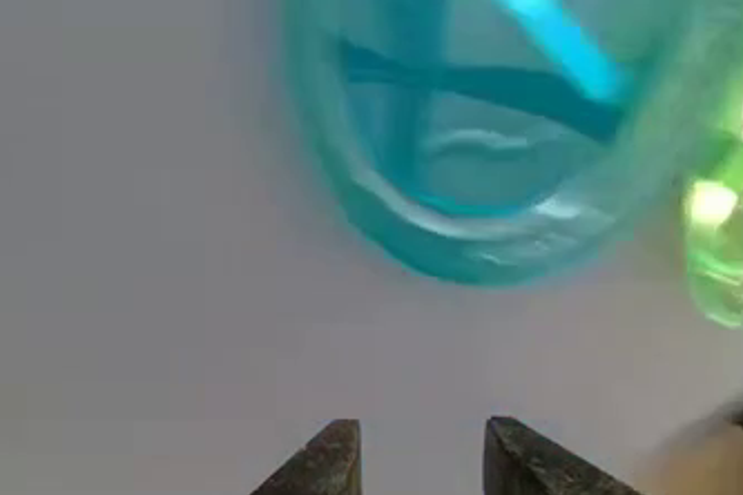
The blue plate at x=494, y=110 lies roughly eleven centimetres from the fingertips.
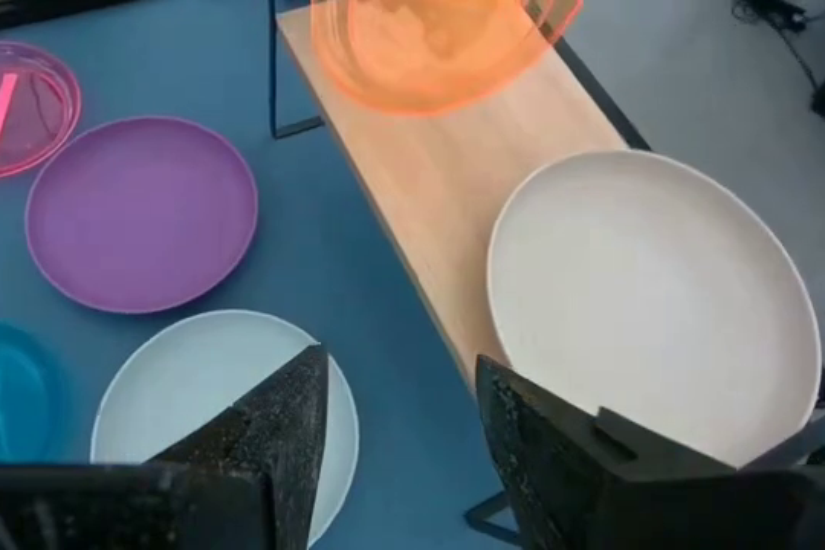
The beige plate at x=653, y=291 lies roughly twenty-eight centimetres from the fingertips.
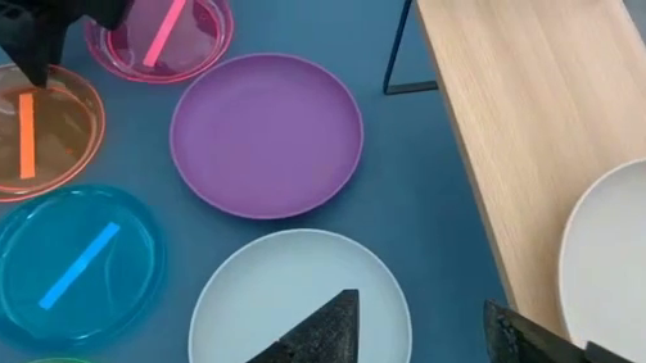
The white plate at x=271, y=289 lies roughly thirty-one centimetres from the fingertips.
